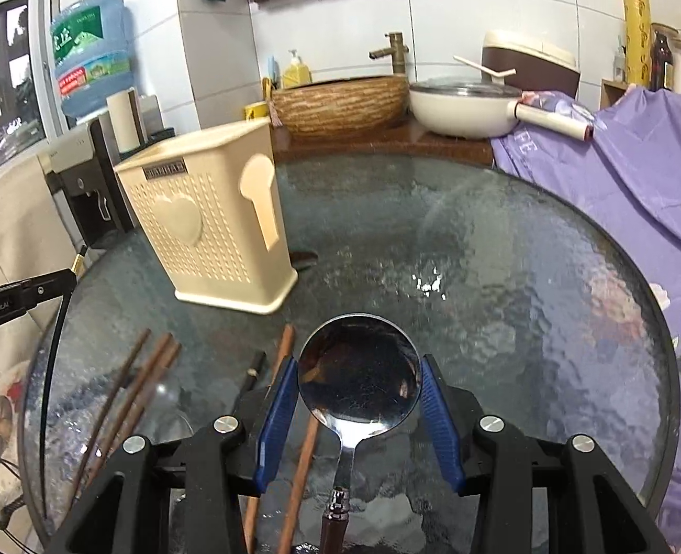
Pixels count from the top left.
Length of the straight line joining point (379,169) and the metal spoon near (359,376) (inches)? roughly 19.5 in
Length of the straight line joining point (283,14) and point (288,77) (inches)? roughly 10.9 in
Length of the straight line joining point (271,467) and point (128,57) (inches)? roughly 46.1 in
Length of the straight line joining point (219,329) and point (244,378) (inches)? roughly 2.6 in
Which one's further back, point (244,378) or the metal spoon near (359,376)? point (244,378)
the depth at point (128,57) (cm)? roughly 67.8 cm
